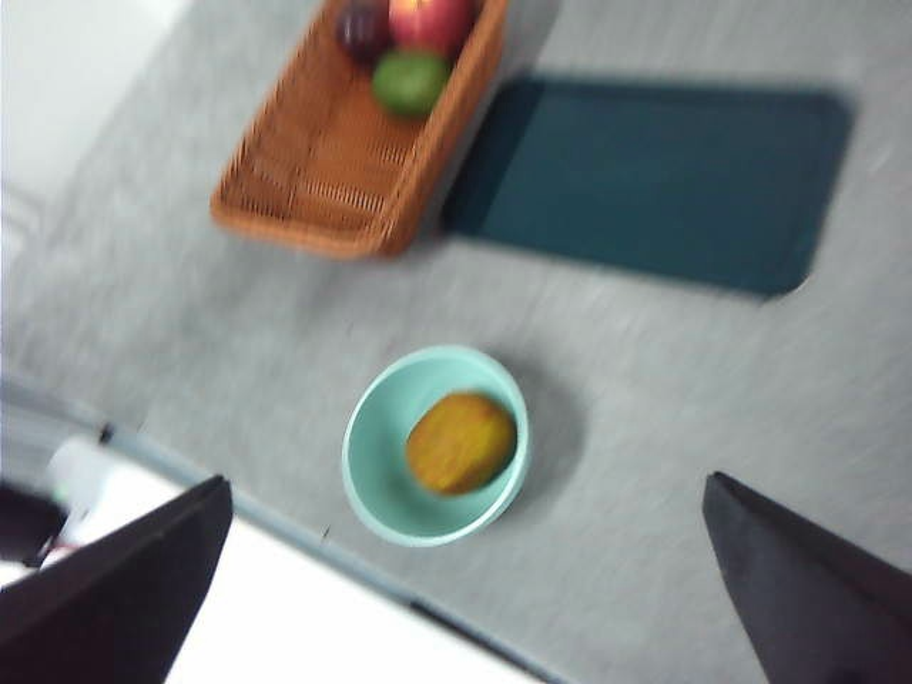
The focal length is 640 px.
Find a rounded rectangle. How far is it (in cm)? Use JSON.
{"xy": [663, 180], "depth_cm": 44.9}
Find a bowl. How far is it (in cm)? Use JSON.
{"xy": [372, 462], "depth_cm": 41.3}
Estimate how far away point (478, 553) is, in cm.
40.3
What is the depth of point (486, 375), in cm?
40.1
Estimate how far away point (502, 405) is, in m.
0.403
